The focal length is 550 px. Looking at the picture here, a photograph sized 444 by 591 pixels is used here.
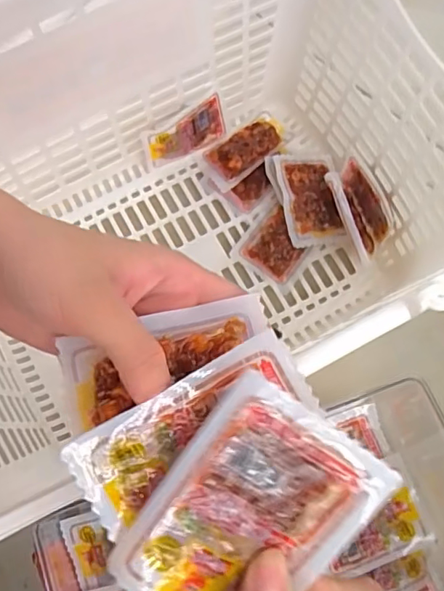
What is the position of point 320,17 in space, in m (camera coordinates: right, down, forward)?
(0.081, -0.236, 0.481)

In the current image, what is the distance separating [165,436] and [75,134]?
34.2cm

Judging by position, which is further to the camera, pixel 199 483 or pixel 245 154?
pixel 245 154

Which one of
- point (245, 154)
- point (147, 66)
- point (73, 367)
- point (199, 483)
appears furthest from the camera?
point (245, 154)

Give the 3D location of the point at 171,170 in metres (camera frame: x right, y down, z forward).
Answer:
(-0.054, -0.124, 0.553)

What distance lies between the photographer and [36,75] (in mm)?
408

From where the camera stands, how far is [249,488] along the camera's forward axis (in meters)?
0.199

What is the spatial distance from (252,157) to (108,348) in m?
0.374

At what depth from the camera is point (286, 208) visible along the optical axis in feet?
1.681

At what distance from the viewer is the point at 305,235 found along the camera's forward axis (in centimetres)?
51.2

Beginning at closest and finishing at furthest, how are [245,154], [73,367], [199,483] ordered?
[199,483] < [73,367] < [245,154]

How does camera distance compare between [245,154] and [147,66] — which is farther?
[245,154]

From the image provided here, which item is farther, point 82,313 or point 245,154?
point 245,154

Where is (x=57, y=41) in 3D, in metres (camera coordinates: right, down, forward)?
(-0.122, -0.184, 0.396)

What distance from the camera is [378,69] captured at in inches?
17.43

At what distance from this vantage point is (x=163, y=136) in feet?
1.664

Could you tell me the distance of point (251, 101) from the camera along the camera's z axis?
0.554 m

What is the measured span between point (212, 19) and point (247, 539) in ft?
1.305

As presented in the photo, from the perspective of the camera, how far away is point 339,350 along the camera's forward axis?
29.6cm

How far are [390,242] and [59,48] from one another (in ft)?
1.071

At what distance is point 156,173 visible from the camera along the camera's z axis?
1.811ft

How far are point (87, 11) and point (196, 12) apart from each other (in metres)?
0.091

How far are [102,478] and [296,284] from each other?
35.2 centimetres
